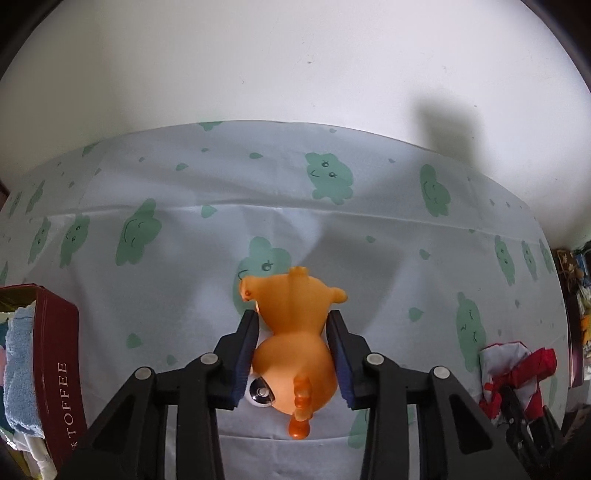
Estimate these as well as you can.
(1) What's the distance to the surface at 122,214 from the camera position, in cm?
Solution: It's about 17.1 cm away.
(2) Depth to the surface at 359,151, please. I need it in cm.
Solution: Roughly 22.3 cm.
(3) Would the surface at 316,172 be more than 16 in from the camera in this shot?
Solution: no
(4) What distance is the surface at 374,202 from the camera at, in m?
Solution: 0.198 m or so.
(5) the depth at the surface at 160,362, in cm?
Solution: It's roughly 12.1 cm from the lens.
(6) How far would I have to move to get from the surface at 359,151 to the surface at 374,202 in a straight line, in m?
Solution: Around 0.069 m.
